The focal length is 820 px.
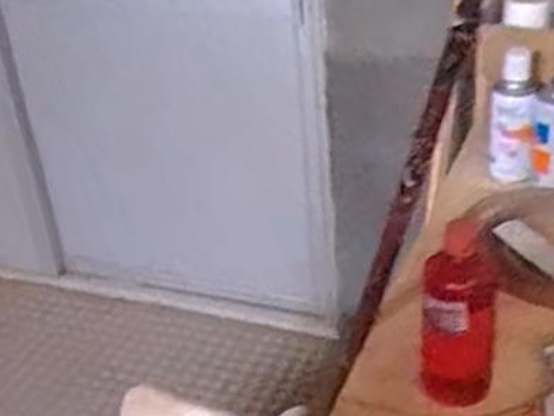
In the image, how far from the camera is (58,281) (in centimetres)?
283.8

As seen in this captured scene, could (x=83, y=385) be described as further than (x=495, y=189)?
Yes

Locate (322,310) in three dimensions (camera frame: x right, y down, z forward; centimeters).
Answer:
(13.9, 31.7, 251.7)

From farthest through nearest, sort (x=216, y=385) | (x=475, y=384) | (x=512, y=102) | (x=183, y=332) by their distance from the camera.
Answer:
1. (x=183, y=332)
2. (x=216, y=385)
3. (x=512, y=102)
4. (x=475, y=384)

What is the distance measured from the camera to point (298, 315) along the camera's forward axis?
8.380 ft

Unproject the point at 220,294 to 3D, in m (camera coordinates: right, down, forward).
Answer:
(-0.188, 0.287, 2.742)

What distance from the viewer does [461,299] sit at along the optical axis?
71.6 centimetres

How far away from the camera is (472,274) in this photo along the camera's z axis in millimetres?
718

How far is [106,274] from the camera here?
2.82m

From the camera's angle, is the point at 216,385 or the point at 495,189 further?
the point at 216,385

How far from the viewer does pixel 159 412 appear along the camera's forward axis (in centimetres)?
150.6

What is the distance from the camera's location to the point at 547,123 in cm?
108.0

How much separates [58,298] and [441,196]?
1.88 m

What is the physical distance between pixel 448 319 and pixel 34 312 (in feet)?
7.44

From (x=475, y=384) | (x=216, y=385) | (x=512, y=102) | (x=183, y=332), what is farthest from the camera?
(x=183, y=332)

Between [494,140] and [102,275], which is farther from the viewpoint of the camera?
[102,275]

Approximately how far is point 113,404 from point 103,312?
1.802ft

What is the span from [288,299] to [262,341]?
234 mm

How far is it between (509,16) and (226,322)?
5.464ft

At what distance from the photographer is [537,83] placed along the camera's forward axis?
1108 millimetres

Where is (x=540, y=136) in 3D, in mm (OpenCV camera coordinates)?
(354, -97, 1095)

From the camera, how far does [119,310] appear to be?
2.75 metres

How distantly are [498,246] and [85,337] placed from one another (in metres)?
1.72
